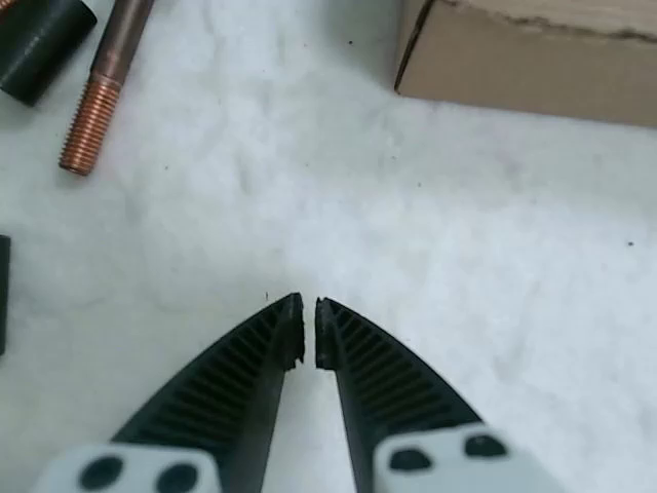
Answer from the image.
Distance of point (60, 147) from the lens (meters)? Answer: 0.132 m
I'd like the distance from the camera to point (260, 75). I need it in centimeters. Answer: 13.6 cm
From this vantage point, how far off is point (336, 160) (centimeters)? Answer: 13.7 cm
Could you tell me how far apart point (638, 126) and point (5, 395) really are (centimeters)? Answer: 19.5 cm
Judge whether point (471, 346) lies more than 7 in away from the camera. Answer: no
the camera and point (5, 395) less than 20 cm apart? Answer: yes
